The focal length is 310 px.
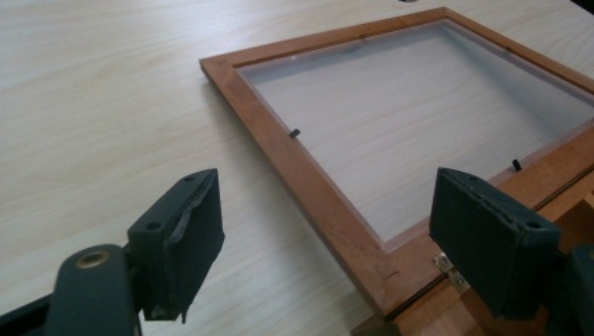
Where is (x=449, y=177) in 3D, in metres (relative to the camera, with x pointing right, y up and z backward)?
(0.045, -0.003, -0.089)

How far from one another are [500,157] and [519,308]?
0.659 feet

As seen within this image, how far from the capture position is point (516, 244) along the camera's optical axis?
0.064 meters

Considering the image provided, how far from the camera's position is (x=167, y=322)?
13.5 cm

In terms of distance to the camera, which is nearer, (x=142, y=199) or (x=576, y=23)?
(x=142, y=199)

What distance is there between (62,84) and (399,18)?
0.951 ft

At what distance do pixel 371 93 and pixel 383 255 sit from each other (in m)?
0.158

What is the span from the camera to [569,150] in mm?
178

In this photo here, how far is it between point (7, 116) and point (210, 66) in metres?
0.126

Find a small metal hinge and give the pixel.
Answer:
[449,269]

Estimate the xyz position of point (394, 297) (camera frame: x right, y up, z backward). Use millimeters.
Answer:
(37, -49, -116)

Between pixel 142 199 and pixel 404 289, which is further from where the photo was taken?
pixel 142 199

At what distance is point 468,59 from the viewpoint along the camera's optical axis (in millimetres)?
297

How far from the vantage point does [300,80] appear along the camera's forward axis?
0.242m

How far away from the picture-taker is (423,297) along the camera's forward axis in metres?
0.116

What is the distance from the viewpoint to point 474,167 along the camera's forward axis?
0.731ft

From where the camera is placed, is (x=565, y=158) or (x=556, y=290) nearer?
(x=556, y=290)

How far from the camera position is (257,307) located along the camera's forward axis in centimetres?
15.1
